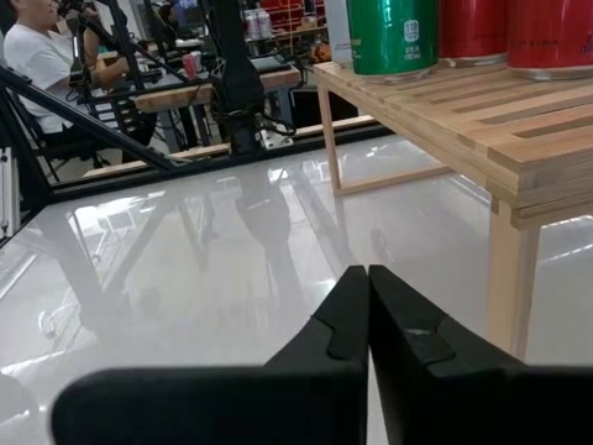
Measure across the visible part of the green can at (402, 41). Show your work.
True span ≈ 6.2 cm
Opposite edges: (351, 41), (436, 41)
Span in the image = 436 - 351 = 85 px
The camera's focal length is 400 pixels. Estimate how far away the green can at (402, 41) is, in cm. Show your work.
Distance from the camera = focal length × true span / span in the image = 400 × 6.2 / 85 = 29.2 cm
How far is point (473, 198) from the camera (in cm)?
48.8
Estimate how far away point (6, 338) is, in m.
0.378
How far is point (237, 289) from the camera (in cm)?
39.3
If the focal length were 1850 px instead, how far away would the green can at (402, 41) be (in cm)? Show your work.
Distance from the camera = focal length × true span / span in the image = 1850 × 6.2 / 85 = 134.9 cm
